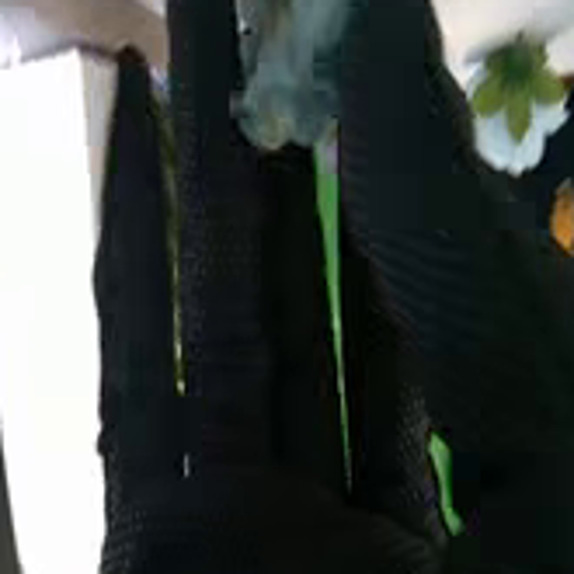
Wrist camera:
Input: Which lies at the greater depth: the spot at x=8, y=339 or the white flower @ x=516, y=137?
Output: spot at x=8, y=339
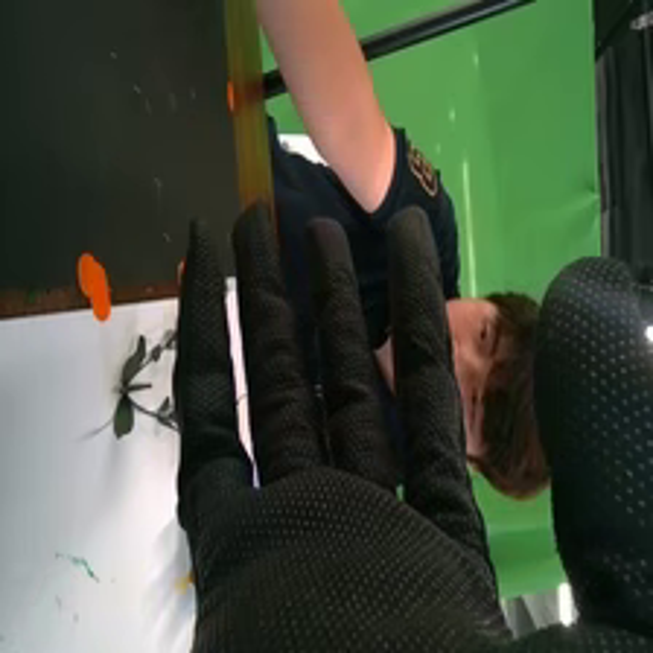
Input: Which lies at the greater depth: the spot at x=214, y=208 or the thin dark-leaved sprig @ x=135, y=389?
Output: spot at x=214, y=208
